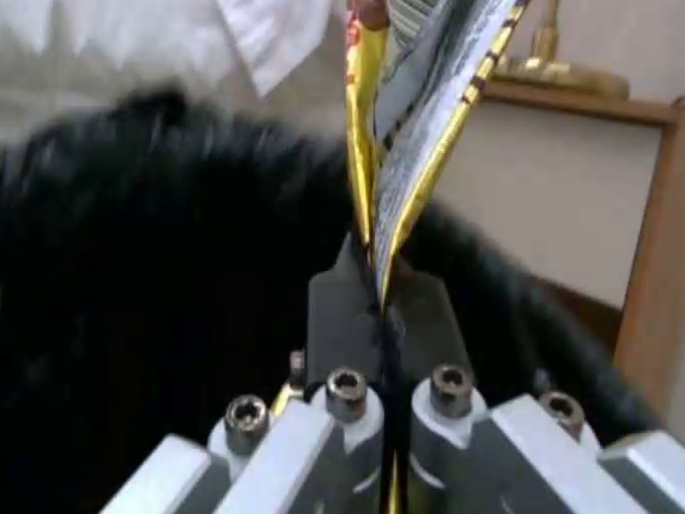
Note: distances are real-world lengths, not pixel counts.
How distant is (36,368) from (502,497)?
0.144 meters

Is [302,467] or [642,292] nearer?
[302,467]

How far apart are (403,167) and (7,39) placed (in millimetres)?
453

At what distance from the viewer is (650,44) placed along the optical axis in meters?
0.868

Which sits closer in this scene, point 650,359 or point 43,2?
point 43,2

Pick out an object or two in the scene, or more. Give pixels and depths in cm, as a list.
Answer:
- snack wrapper (431, 49): 13.2 cm

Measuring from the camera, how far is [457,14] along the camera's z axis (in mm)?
128

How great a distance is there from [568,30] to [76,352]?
39.66 inches

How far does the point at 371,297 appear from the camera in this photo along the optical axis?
0.121 meters

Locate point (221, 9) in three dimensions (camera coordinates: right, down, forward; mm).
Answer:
(-143, -217, 574)

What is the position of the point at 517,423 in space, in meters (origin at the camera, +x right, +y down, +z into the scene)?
(0.028, 0.020, 0.080)

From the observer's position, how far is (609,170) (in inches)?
21.40

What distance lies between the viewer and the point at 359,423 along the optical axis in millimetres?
92

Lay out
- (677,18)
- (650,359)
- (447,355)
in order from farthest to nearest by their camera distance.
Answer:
(677,18), (650,359), (447,355)

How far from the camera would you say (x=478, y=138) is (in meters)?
0.642

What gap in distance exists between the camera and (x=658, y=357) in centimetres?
69.5

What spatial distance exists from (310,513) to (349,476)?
0.016m

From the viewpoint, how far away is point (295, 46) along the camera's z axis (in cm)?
58.1
